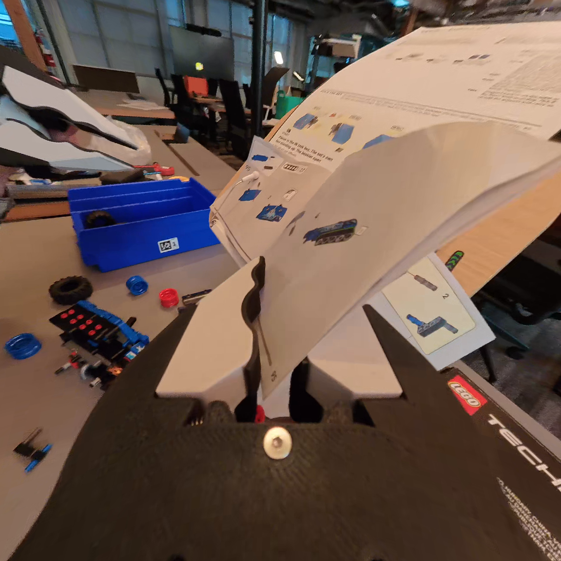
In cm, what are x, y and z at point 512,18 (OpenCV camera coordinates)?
(434.9, -491.4, 442.0)

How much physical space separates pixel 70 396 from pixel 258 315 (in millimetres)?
346

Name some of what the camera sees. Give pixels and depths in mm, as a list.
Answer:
- black tyre (70, 289): 424 mm
- blue bin (142, 224): 458 mm
- red wheel (169, 297): 431 mm
- blue wheel (137, 285): 438 mm

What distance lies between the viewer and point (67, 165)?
8.67 inches

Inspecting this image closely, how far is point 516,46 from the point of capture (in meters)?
0.243

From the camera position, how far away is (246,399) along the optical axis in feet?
0.989

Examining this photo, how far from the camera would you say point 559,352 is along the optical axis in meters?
1.421

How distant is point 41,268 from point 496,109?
0.724m

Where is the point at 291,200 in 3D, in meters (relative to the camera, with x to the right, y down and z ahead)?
(0.012, -0.083, 0.244)

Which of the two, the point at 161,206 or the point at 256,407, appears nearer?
the point at 256,407

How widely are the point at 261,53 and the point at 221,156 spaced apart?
3.344 metres

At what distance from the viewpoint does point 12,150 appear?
0.206 m

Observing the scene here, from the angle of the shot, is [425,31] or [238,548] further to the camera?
[425,31]

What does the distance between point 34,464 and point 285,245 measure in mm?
350

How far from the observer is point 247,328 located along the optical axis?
0.270 ft

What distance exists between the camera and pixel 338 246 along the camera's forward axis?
0.323 feet

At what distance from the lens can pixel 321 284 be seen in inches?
3.62
